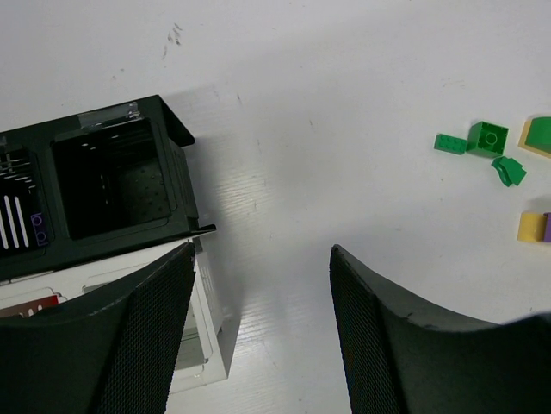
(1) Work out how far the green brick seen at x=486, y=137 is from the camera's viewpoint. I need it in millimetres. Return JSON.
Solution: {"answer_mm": 368}
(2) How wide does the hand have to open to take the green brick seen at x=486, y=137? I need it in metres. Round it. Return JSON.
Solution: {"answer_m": 0.04}
